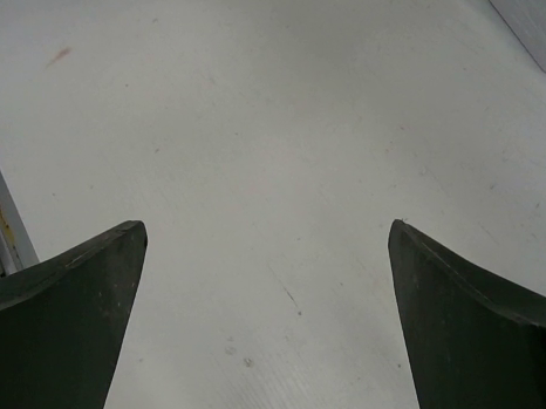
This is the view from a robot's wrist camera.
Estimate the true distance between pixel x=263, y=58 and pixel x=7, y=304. The distance of pixel x=263, y=58 from pixel x=7, y=304 is about 35.0 cm.
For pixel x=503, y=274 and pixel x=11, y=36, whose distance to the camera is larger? Between pixel x=503, y=274 and pixel x=11, y=36, the one lying at greater depth is pixel x=11, y=36.
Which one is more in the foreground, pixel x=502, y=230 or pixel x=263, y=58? In the depth comparison of pixel x=502, y=230 and pixel x=263, y=58, the closer one is pixel x=502, y=230.
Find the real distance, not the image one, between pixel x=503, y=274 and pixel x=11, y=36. From pixel x=503, y=274 to pixel x=11, y=36 it is 53.2 cm.
